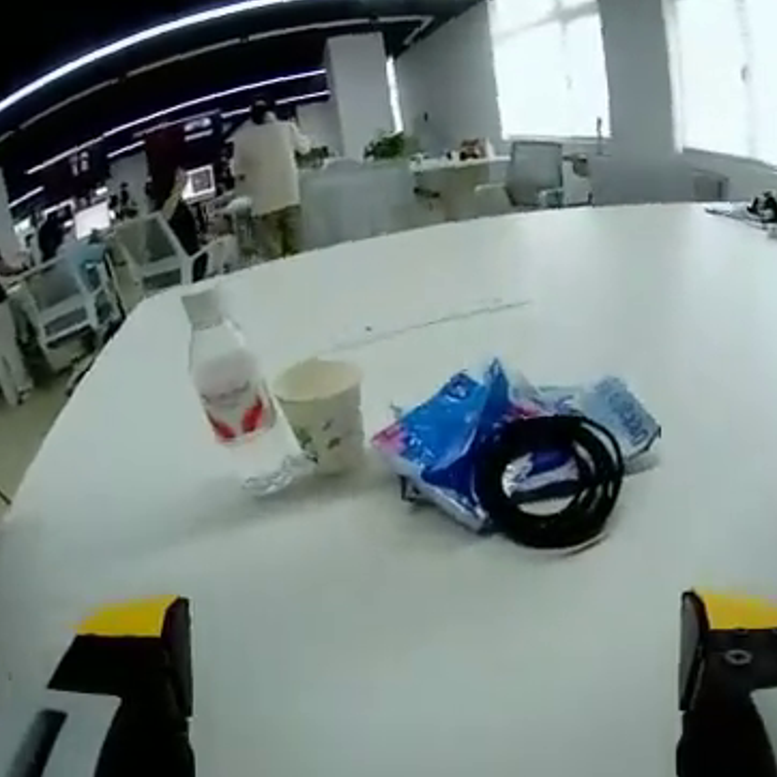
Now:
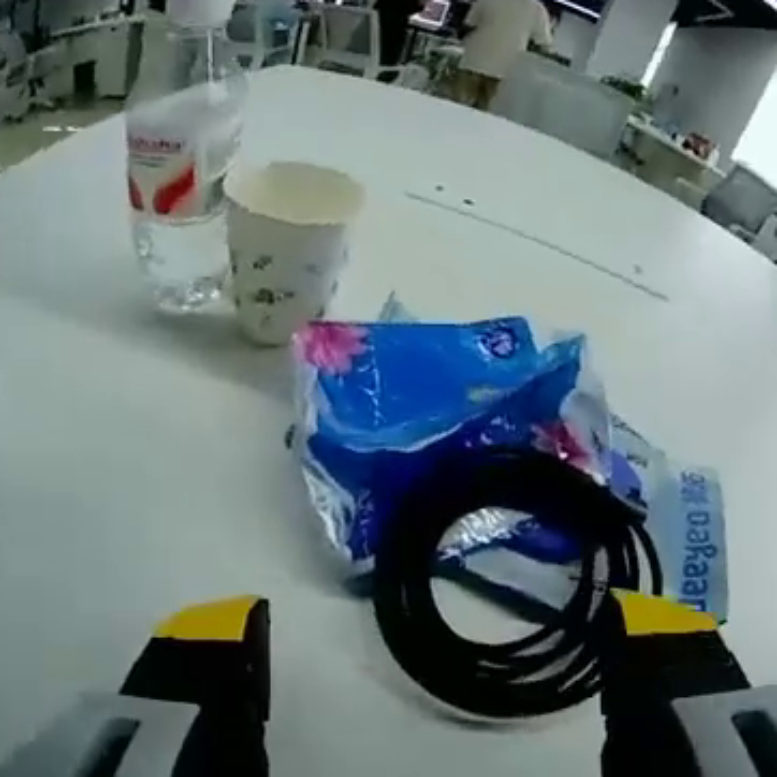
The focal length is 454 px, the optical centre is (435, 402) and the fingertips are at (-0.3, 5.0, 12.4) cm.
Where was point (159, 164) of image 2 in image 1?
[238, 403]
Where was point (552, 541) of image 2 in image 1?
[552, 456]
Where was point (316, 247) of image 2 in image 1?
[353, 398]
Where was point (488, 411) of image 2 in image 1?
[478, 422]
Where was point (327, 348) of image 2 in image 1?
[391, 443]
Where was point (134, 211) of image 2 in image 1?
[224, 442]
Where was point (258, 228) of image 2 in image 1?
[313, 408]
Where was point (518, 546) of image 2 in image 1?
[538, 469]
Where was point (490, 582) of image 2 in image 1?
[541, 488]
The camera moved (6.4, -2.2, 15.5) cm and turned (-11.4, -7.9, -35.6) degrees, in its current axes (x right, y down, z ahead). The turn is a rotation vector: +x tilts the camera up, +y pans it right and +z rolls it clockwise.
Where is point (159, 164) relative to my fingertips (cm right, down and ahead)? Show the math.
Match in image 1: (238, 403)
Lens distortion: too large to triangulate
Depth by eye ~ 15.4 cm
Right of the camera ~ -12.3 cm
Down from the camera ~ -10.6 cm
From the fingertips = (right, down, depth) - fingertips = (-12.3, -10.6, 15.4) - (-0.3, 5.0, 12.4) = (-12.0, -15.6, 3.0) cm
If I closed now, would that point be between the fingertips? no
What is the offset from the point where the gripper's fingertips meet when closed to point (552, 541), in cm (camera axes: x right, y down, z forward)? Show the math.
Match in image 1: (552, 456)
Lens distortion: small
Corrected for the turn = (552, 456) rotated by (11.4, 7.9, 35.6) degrees = (587, 450)
Disparity in y = 450 - 541 = -91 px
Pixels from centre = 450 - 402 = 48 px
Depth = (focal length * move down - pixels from centre * move ahead) / disparity = (454 * (-2.2) - 48 * 15.5) / (-91) = (-998.8 - 744) / (-91) = -1742.8 / (-91) = 19.2 cm
Right of the camera ~ 5.2 cm
Down from the camera ~ 6.2 cm
From the fingertips = (right, down, depth) - fingertips = (5.2, 6.2, 19.2) - (-0.3, 5.0, 12.4) = (5.5, 1.2, 6.8) cm
If I closed now, would that point be between the fingertips? no
